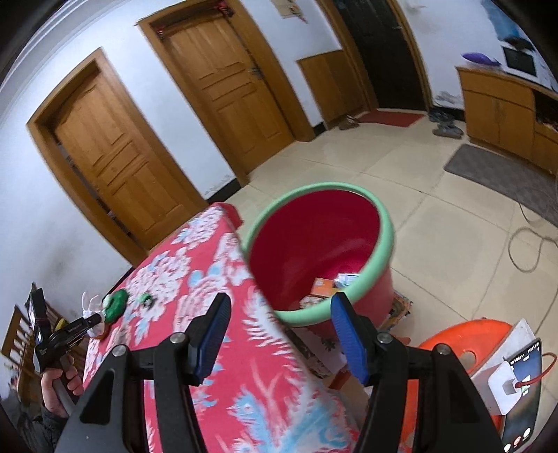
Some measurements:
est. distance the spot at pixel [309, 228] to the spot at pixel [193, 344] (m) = 0.370
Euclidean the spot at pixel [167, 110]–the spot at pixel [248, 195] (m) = 1.059
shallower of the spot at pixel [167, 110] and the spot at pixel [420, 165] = spot at pixel [420, 165]
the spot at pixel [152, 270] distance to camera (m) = 0.444
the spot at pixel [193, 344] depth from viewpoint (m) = 0.072
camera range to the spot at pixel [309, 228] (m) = 0.423
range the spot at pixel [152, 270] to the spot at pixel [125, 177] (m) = 1.806
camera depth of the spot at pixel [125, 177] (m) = 1.609
